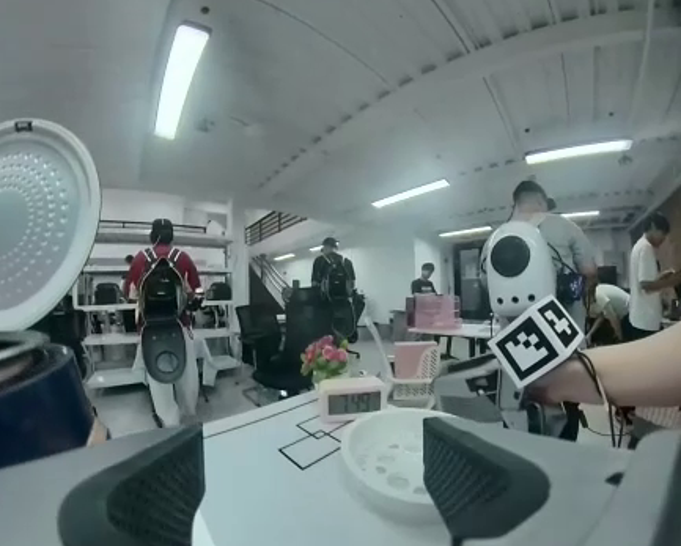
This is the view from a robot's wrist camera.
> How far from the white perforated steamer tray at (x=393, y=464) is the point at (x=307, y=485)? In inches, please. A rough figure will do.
My estimate is 5 in.
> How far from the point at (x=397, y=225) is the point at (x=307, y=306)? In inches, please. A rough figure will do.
My estimate is 165 in.
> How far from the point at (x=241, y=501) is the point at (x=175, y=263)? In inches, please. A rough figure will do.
My estimate is 71 in.
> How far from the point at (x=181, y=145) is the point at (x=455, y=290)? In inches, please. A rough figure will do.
My estimate is 248 in.
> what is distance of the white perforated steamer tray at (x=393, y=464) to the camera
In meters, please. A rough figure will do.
Around 0.28 m.
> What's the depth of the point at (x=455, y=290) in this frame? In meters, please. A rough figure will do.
That's 5.92 m.
